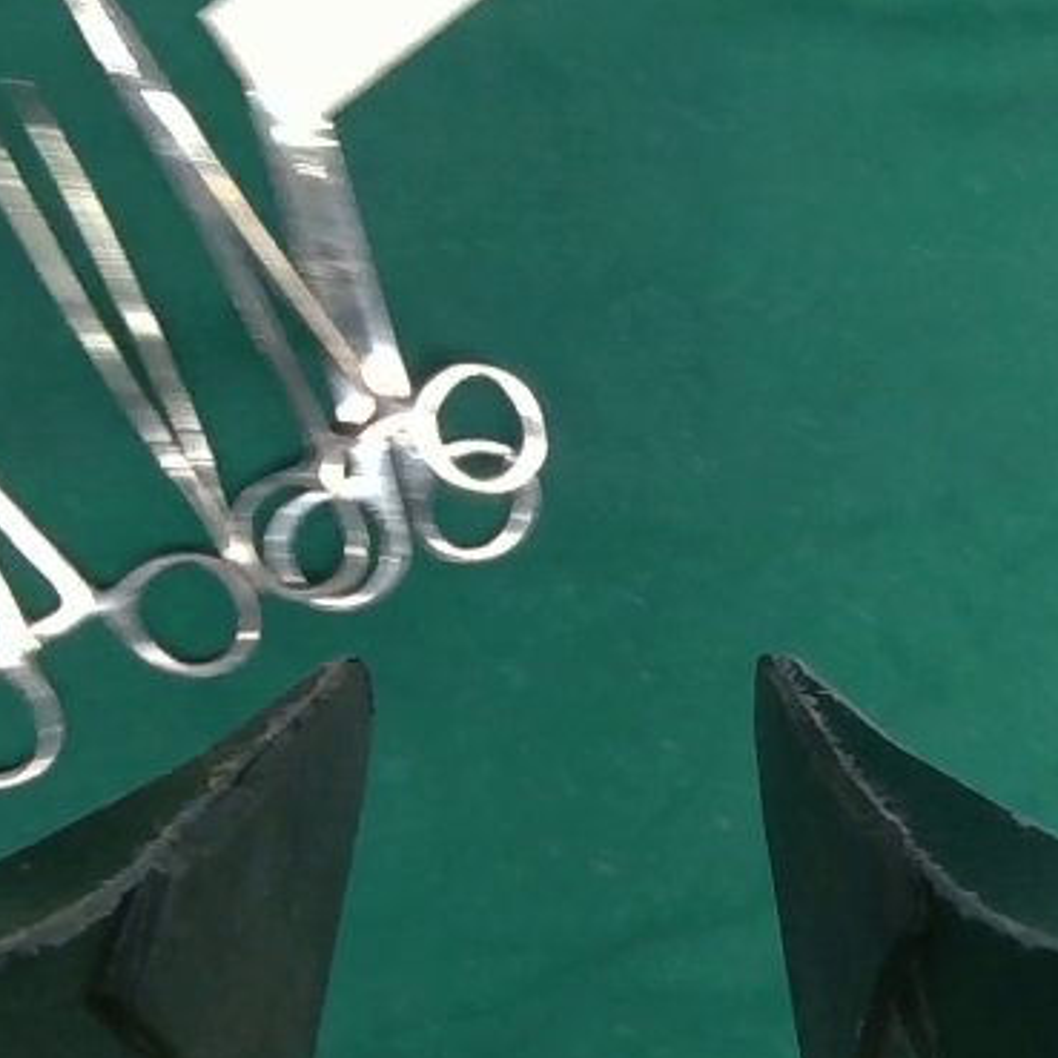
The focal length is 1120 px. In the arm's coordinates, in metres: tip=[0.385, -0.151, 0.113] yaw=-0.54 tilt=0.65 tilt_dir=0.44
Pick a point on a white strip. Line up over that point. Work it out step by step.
White strip: at (316, 21)
Going straight down, the gripper lands at: (402, 475)
Gap right in the picture: about -0.011 m
Gap up in the picture: about 0.087 m
Picture right, in the arm's axes = (cos(yaw), sin(yaw)) = (cos(-0.54), sin(-0.54)) = (0.858, -0.514)
Picture up, in the arm's axes = (-sin(yaw), cos(yaw)) = (0.514, 0.858)
Move = gap right * picture right + gap up * picture up = -0.011 * (0.858, -0.514) + 0.087 * (0.514, 0.858) = (0.035, 0.080) m
Goal = tip + move = (0.385, -0.151) + (0.035, 0.080) = (0.420, -0.071) m
Distance to move = sqrt(0.035^2 + 0.080^2) = 0.087 m
Lined up to begin with (within 0.02 m)? 0.087 >= 0.02, so no
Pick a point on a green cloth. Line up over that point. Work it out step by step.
Green cloth: at (841, 179)
Going straight down, the gripper lands at: (402, 475)
Gap right in the picture: about 0.104 m
Gap up in the picture: about 0.058 m
Picture right, in the arm's axes = (cos(yaw), sin(yaw)) = (cos(-0.54), sin(-0.54)) = (0.858, -0.514)
Picture up, in the arm's axes = (-sin(yaw), cos(yaw)) = (0.514, 0.858)
Move = gap right * picture right + gap up * picture up = 0.104 * (0.858, -0.514) + 0.058 * (0.514, 0.858) = (0.119, -0.004) m
Goal = tip + move = (0.385, -0.151) + (0.119, -0.004) = (0.504, -0.155) m
Distance to move = sqrt(0.119^2 + (-0.004)^2) = 0.119 m
Lined up to begin with (within 0.02 m)? 0.119 >= 0.02, so no
